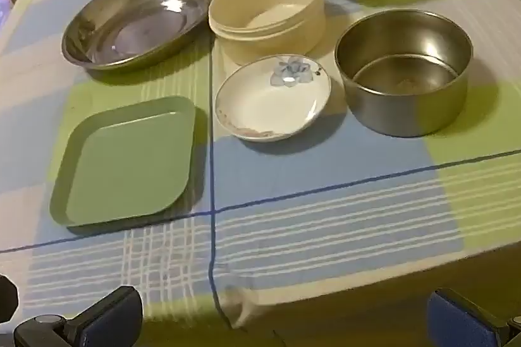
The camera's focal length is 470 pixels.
Is the green square plate @ 127,162 positioned on the right or on the left of the steel bowl @ 402,72, as seen in the image?
(1) left (2) right
Answer:
1
With the gripper camera fixed, should the wide steel dish @ 143,17 be shifted right or left to centre it horizontally?
(1) right (2) left
Answer:
1
From the camera's view, to reach the wide steel dish @ 143,17, which way must the small flowered saucer @ 273,98 travel horizontally?
(1) right (2) left
Answer:
2
Is the small flowered saucer @ 273,98 less than 0.22 meters in width?
(1) Yes (2) No
Answer:
1
